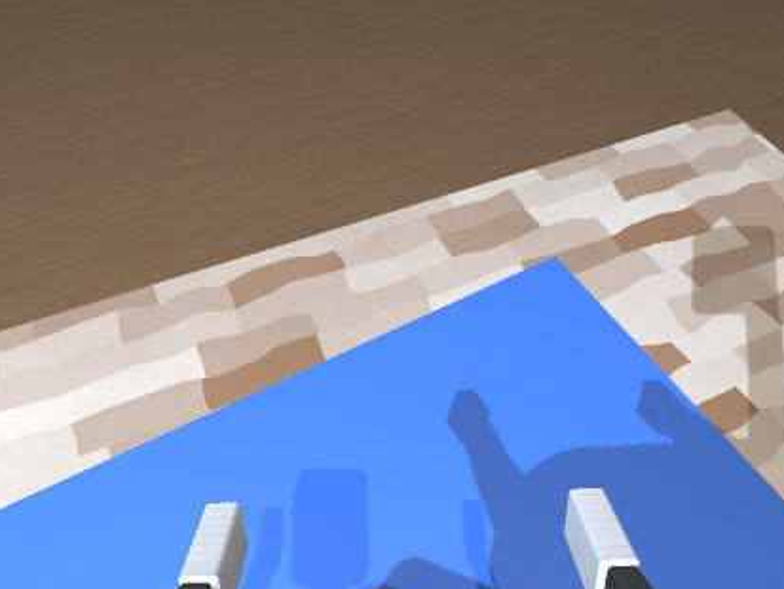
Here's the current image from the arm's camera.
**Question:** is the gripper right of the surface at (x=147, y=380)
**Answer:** Yes.

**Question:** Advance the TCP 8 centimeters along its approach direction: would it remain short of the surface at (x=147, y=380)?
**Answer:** Yes.

